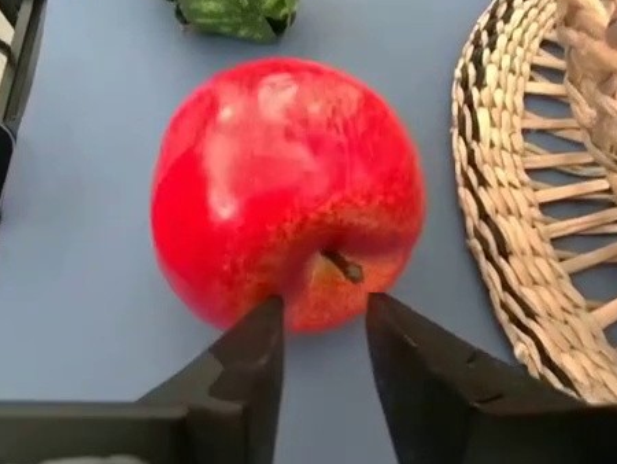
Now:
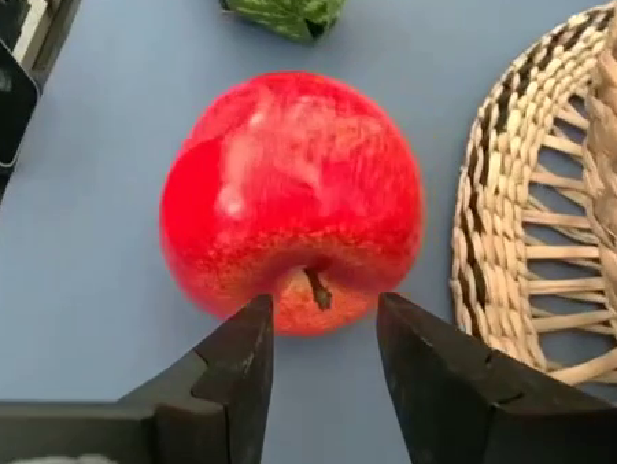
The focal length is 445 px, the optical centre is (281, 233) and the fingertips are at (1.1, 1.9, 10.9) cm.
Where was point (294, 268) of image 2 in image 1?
[311, 253]
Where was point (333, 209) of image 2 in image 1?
[333, 177]
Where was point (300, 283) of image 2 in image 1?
[322, 267]
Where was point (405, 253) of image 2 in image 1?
[415, 202]
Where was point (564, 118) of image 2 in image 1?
[540, 63]
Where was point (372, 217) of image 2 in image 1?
[374, 172]
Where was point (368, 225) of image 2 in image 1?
[373, 181]
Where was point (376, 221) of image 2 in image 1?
[379, 174]
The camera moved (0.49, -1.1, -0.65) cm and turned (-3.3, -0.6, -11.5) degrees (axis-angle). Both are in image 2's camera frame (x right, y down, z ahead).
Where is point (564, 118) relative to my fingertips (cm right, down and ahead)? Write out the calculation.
Same point in image 1: (540, 63)
Lens distortion: small
With the camera's turn undone = (540, 63) rotated by (3.3, 0.6, 11.5) degrees = (584, 90)
Disparity in y = 90 - 118 = -28 px
Pixels from centre = 90 - 233 = -143 px
Depth = (focal length * move down - pixels from centre * move ahead) / disparity = (445 * (-1.1) - (-143) * (-0.65)) / (-28) = (-489.5 - 92.95) / (-28) = -582.45 / (-28) = 20.8 cm
Right of the camera ~ 13.4 cm
Down from the camera ~ -5.4 cm
Offset = (right, down, depth) - fingertips = (13.4, -5.4, 20.8) - (1.1, 1.9, 10.9) = (12.3, -7.3, 9.9) cm
Between the fingers? no
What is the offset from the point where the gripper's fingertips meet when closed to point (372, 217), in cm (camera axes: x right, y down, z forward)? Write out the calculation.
Same point in image 1: (374, 172)
Lens distortion: small
With the camera's turn undone = (374, 172) rotated by (3.3, 0.6, 11.5) degrees = (393, 166)
Disparity in y = 166 - 217 = -51 px
Pixels from centre = 166 - 233 = -67 px
Depth = (focal length * move down - pixels from centre * move ahead) / disparity = (445 * (-1.1) - (-67) * (-0.65)) / (-51) = (-489.5 - 43.55) / (-51) = -533.05 / (-51) = 10.5 cm
Right of the camera = (x - centre x) * depth / focal length = (372 - 281) * 10.5 / 445 = 2.1 cm
Down from the camera = (y - centre y) * depth / focal length = (217 - 233) * 10.5 / 445 = -0.4 cm
Offset = (right, down, depth) - fingertips = (2.1, -0.4, 10.5) - (1.1, 1.9, 10.9) = (1.0, -2.3, -0.4) cm
Between the fingers? no
